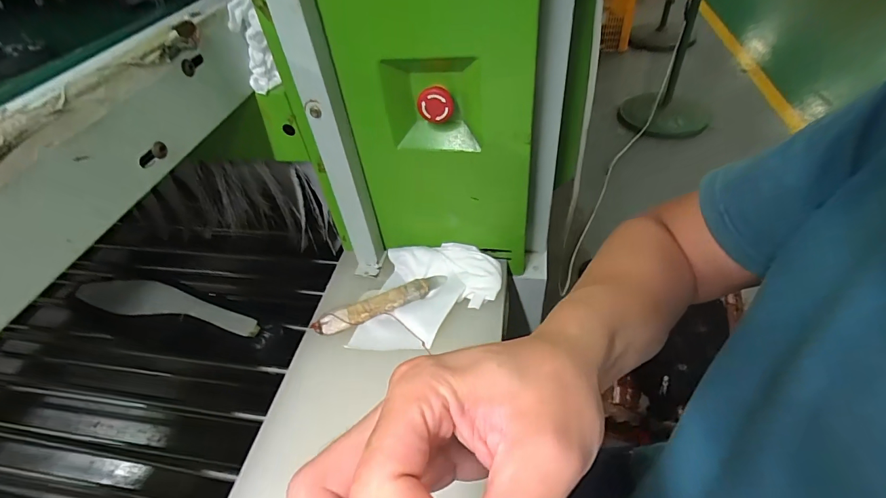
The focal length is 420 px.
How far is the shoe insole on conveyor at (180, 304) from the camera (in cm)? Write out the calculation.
Endpoints: (76, 289), (258, 321)
True span ≈ 24.7 cm
Span in the image = √((258 − 76)² + (321 − 289)²) = 185 px
Distance = focal length × true span / span in the image = 420 × 24.7 / 185 = 56.1 cm
